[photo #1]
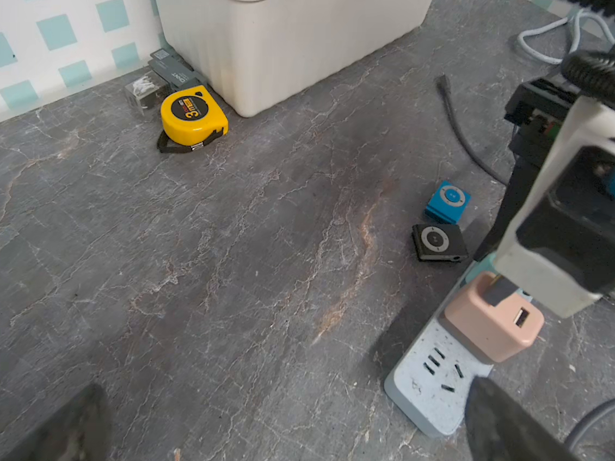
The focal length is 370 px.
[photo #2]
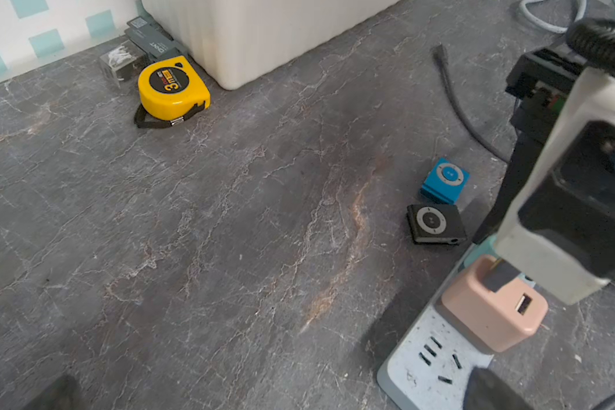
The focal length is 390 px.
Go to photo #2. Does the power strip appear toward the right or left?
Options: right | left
right

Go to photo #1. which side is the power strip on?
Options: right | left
right

